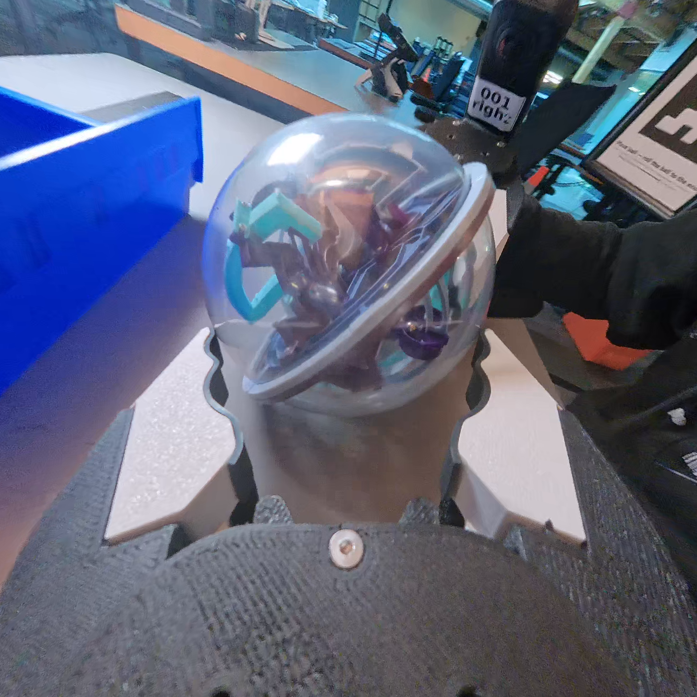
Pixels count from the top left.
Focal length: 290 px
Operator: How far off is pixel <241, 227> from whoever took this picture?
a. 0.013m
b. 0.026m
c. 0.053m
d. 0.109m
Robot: d
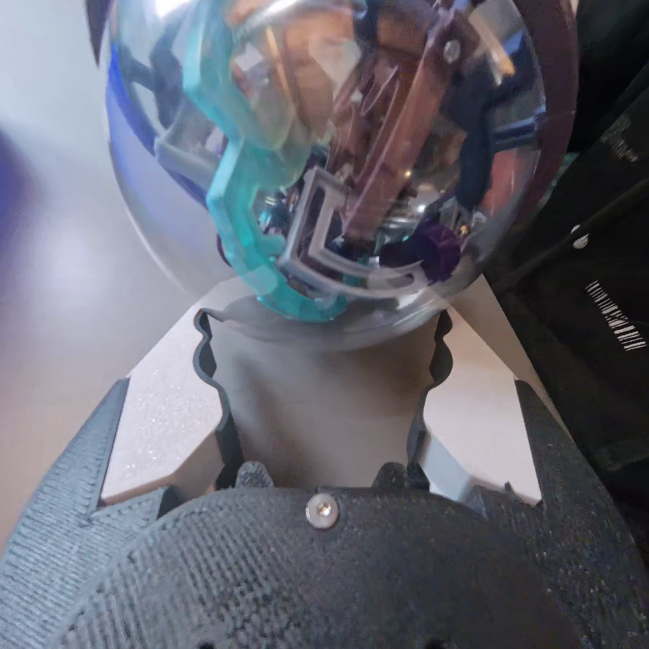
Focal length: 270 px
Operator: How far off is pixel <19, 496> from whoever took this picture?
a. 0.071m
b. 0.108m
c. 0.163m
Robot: b
